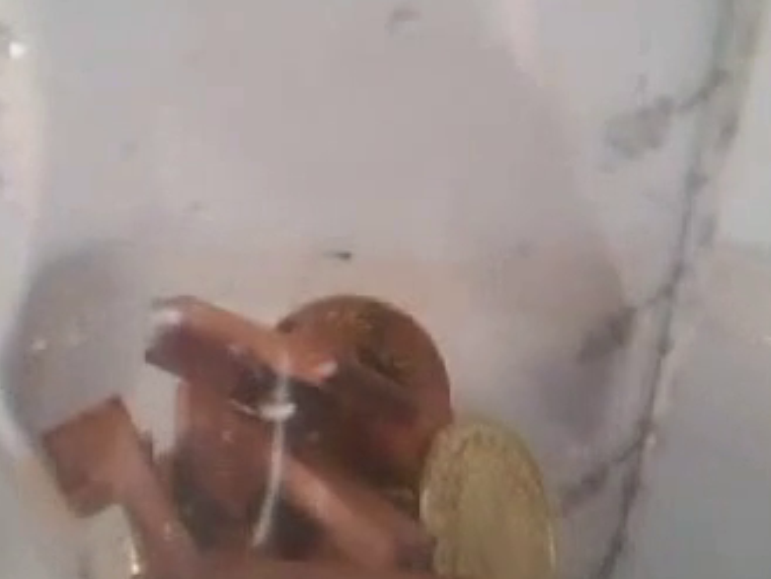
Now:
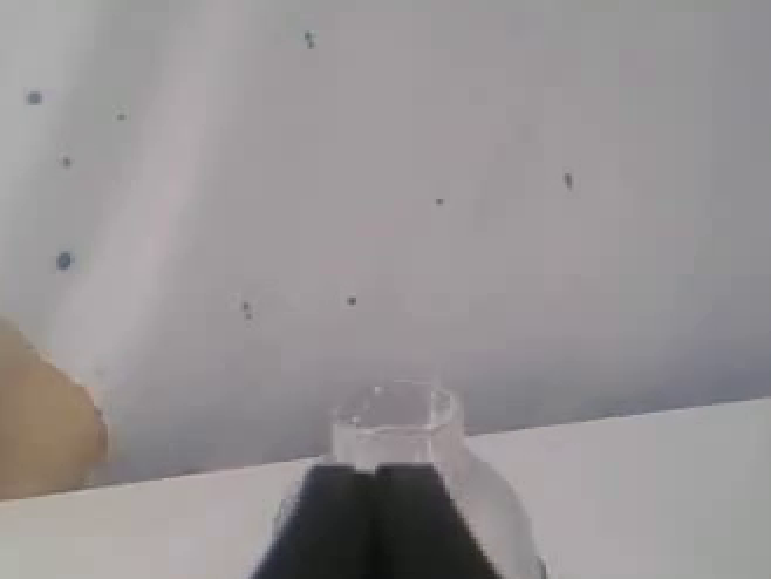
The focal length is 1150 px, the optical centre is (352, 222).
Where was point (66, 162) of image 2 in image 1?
out of view
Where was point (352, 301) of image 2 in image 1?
out of view
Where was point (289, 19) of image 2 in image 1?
out of view
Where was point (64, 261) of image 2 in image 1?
out of view
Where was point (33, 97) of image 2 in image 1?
out of view
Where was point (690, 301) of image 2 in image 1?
out of view
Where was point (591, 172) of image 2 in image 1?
out of view
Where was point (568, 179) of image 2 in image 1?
out of view
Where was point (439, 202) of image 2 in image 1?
out of view
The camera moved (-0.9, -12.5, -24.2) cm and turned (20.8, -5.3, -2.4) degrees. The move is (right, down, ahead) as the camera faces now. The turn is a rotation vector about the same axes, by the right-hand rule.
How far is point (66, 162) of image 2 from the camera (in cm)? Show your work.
Same point in image 1: out of view, so can't triangulate
Estimated depth ≈ 71.5 cm
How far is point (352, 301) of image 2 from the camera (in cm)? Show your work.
Same point in image 1: out of view, so can't triangulate
Estimated depth ≈ 79.4 cm
